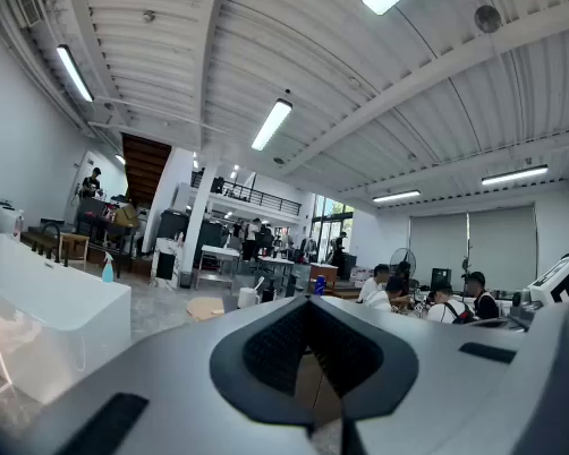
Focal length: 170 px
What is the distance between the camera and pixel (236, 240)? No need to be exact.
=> 152 inches
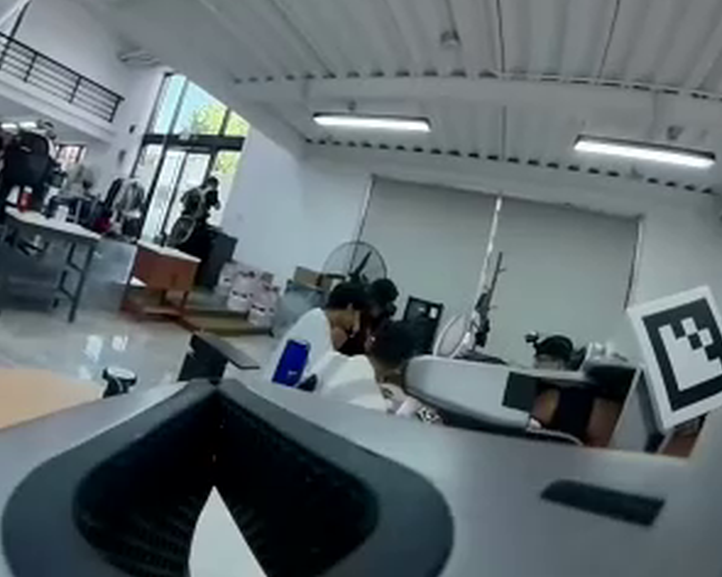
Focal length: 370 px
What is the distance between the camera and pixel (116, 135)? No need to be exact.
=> 157 inches
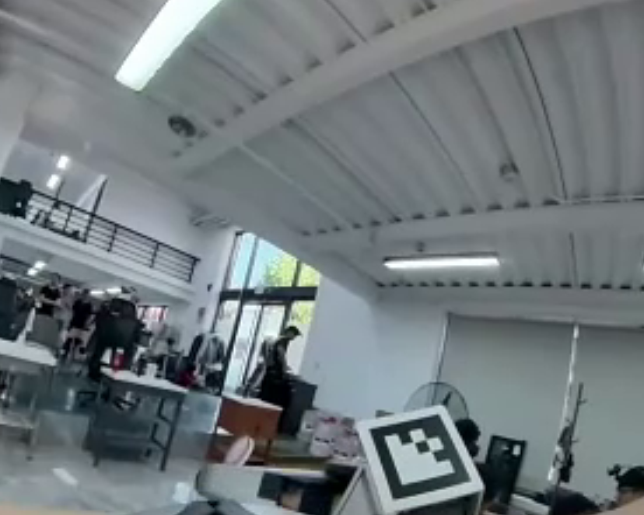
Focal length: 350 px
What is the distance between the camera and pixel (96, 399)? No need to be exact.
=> 98 inches
